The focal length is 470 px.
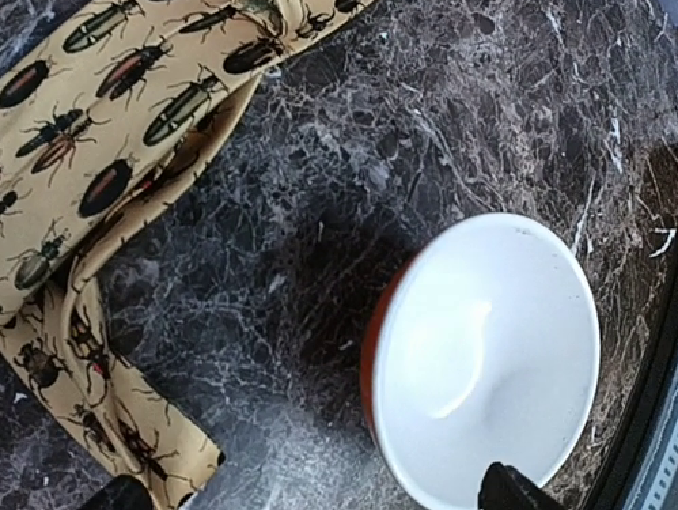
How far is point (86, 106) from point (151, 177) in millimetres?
36

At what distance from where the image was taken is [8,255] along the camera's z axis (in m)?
0.14

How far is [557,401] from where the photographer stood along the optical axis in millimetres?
187

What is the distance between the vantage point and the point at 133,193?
0.15 meters

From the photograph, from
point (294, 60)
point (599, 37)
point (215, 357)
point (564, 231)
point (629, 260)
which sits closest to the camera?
point (215, 357)

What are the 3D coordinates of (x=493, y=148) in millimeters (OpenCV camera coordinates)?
(86, -58, 244)

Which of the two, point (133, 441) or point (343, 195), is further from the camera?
point (343, 195)

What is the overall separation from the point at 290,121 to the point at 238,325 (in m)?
0.09

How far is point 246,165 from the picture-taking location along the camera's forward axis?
18.9 centimetres

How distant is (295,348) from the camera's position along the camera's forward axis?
19.0 centimetres

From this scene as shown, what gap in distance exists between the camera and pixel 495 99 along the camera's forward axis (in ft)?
0.82

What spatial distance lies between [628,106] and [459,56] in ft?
0.59

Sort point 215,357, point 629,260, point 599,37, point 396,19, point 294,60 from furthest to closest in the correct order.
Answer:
1. point 599,37
2. point 629,260
3. point 396,19
4. point 294,60
5. point 215,357

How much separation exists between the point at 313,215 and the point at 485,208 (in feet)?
0.32

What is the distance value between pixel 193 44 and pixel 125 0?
33mm

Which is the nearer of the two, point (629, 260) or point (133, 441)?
point (133, 441)

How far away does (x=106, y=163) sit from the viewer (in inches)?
5.64

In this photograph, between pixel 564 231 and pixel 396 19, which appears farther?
pixel 564 231

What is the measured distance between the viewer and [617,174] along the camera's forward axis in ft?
0.96

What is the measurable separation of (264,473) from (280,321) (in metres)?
0.07

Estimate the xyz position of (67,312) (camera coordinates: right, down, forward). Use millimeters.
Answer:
(-82, 18, 125)

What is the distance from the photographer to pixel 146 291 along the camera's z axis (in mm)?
168

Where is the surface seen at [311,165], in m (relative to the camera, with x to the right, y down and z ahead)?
(-0.012, -0.039, 0.200)
